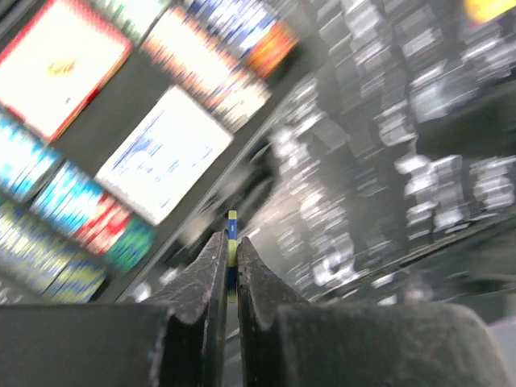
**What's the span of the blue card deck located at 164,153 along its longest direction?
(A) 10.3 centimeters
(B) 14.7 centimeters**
A

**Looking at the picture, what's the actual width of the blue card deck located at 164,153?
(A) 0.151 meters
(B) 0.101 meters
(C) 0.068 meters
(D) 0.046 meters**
C

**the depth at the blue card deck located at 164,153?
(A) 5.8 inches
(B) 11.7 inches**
B

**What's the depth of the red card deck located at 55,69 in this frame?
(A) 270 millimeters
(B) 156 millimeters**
A

